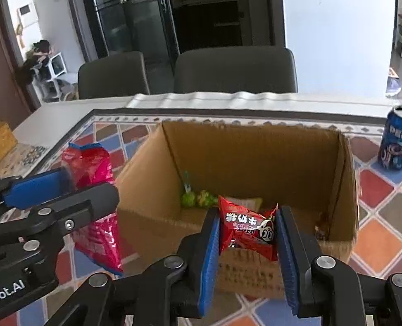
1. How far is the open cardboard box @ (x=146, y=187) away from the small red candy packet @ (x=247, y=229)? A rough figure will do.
0.21 m
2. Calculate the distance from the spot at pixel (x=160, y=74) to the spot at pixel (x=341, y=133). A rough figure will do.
1.72 m
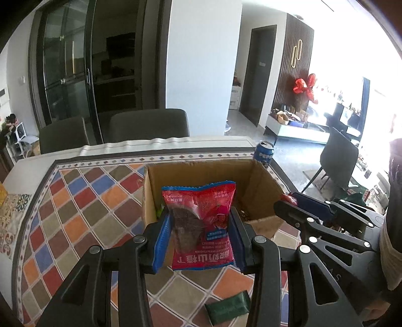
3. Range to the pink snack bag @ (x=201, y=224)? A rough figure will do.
0.11 m
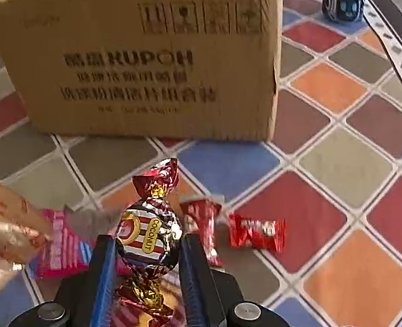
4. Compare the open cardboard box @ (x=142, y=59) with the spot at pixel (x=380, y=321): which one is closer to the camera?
the spot at pixel (x=380, y=321)
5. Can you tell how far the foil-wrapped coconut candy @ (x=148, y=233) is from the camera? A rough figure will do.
0.11 m
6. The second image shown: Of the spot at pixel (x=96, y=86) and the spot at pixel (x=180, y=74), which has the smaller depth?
the spot at pixel (x=180, y=74)
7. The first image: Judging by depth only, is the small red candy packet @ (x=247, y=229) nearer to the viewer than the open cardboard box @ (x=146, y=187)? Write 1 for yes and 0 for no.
1
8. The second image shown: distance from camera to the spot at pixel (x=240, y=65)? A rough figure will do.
2.89 m
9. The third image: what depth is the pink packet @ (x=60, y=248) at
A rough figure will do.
0.22 m
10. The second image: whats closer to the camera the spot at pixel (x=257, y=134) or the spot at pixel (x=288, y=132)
the spot at pixel (x=288, y=132)
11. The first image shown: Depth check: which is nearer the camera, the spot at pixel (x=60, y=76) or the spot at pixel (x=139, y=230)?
the spot at pixel (x=139, y=230)
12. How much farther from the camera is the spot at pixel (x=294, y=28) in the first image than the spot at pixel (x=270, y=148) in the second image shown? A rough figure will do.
0.65 m
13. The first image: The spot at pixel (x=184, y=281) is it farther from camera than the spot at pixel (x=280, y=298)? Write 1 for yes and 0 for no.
0
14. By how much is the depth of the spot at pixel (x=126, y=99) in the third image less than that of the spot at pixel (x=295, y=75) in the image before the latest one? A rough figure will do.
1.52 m
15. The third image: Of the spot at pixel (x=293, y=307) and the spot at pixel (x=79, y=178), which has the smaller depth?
the spot at pixel (x=293, y=307)
